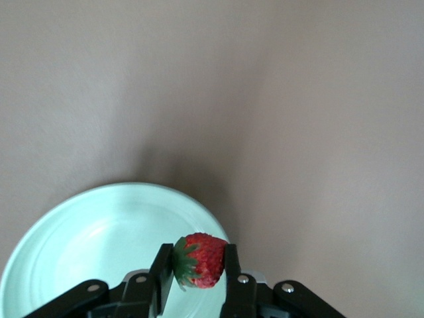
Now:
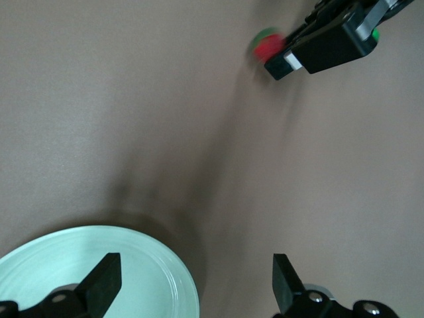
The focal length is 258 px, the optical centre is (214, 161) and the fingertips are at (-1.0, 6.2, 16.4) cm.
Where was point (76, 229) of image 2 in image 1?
[110, 189]
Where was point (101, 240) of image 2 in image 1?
[133, 200]
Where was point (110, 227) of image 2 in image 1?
[142, 186]
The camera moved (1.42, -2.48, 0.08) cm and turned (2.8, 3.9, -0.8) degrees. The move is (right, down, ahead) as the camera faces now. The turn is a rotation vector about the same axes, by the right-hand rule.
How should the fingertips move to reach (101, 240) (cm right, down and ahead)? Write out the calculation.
Same point in image 1: (133, 200)
Lens distortion: small
Corrected for the turn = (133, 200) rotated by (-2.8, -3.9, 0.8) degrees = (112, 213)
Parallax in y = 213 − 240 = -27 px
Pixels from centre = 213 − 161 = 52 px
Depth = (focal length × move down − pixels from centre × move ahead) / parallax = (258 × (-2.48) − 52 × 0.08) / (-27) = (-639.84 − 4.16) / (-27) = -644 / (-27) = 23.9 cm
Right of the camera ≈ -10.6 cm
Down from the camera ≈ 7.4 cm
From the fingertips = (right, down, depth) − fingertips = (-10.6, 7.4, 23.9) − (-1.0, 6.2, 16.4) = (-9.6, 1.2, 7.5) cm
Is that point where the fingertips would close? no
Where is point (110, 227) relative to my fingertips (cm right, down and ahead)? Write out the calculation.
Same point in image 1: (142, 186)
Lens distortion: small
Corrected for the turn = (142, 186) rotated by (-2.8, -3.9, 0.8) degrees = (122, 198)
Parallax in y = 198 − 227 = -29 px
Pixels from centre = 198 − 161 = 37 px
Depth = (focal length × move down − pixels from centre × move ahead) / parallax = (258 × (-2.48) − 37 × 0.08) / (-29) = (-639.84 − 2.96) / (-29) = -642.8 / (-29) = 22.2 cm
Right of the camera = (x − centre x) × depth / focal length = (110 − 214) × 22.2 / 258 = -8.9 cm
Down from the camera = (y − centre y) × depth / focal length = (227 − 161) × 22.2 / 258 = 5.7 cm
From the fingertips = (right, down, depth) − fingertips = (-8.9, 5.7, 22.2) − (-1.0, 6.2, 16.4) = (-7.9, -0.5, 5.8) cm
Is that point where the fingertips would close? no
